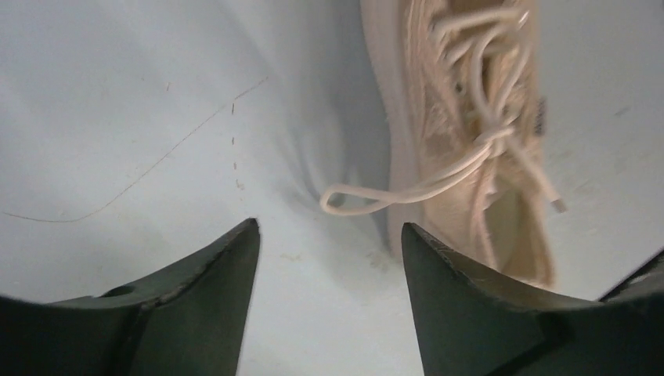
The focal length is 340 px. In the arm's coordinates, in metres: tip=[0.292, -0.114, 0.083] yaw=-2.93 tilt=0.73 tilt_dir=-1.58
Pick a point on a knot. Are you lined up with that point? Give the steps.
Knot: at (492, 136)
Going straight down, the gripper lands at: (307, 195)
Gap right in the image: about 0.084 m
Gap up in the image: about 0.040 m
Image right, in the arm's axes = (cos(yaw), sin(yaw)) = (cos(-2.93), sin(-2.93)) = (-0.978, -0.210)
Image up, in the arm's axes = (-sin(yaw), cos(yaw)) = (0.210, -0.978)
Move = gap right * image right + gap up * image up = 0.084 * (-0.978, -0.210) + 0.040 * (0.210, -0.978) = (-0.074, -0.057) m
New position = tip + move = (0.292, -0.114) + (-0.074, -0.057) = (0.218, -0.171) m
Distance to move = sqrt((-0.074)^2 + (-0.057)^2) = 0.093 m
Lined up (within 0.02 m)? 0.093 >= 0.02, so no
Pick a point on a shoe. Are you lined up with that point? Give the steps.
Shoe: at (450, 47)
Going straight down, the gripper lands at: (307, 195)
Gap right in the image: about 0.068 m
Gap up in the image: about 0.085 m
Image right, in the arm's axes = (cos(yaw), sin(yaw)) = (cos(-2.93), sin(-2.93)) = (-0.978, -0.210)
Image up, in the arm's axes = (-sin(yaw), cos(yaw)) = (0.210, -0.978)
Move = gap right * image right + gap up * image up = 0.068 * (-0.978, -0.210) + 0.085 * (0.210, -0.978) = (-0.049, -0.097) m
New position = tip + move = (0.292, -0.114) + (-0.049, -0.097) = (0.243, -0.211) m
Distance to move = sqrt((-0.049)^2 + (-0.097)^2) = 0.109 m
Lined up (within 0.02 m)? 0.109 >= 0.02, so no
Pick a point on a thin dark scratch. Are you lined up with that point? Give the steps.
Thin dark scratch: at (35, 219)
Going straight down, the gripper lands at: (307, 195)
Gap right in the image: about -0.158 m
Gap up in the image: about -0.008 m
Image right, in the arm's axes = (cos(yaw), sin(yaw)) = (cos(-2.93), sin(-2.93)) = (-0.978, -0.210)
Image up, in the arm's axes = (-sin(yaw), cos(yaw)) = (0.210, -0.978)
Move = gap right * image right + gap up * image up = -0.158 * (-0.978, -0.210) + (-0.008) * (0.210, -0.978) = (0.153, 0.041) m
New position = tip + move = (0.292, -0.114) + (0.153, 0.041) = (0.445, -0.073) m
Distance to move = sqrt(0.153^2 + 0.041^2) = 0.158 m
Lined up (within 0.02 m)? 0.158 >= 0.02, so no
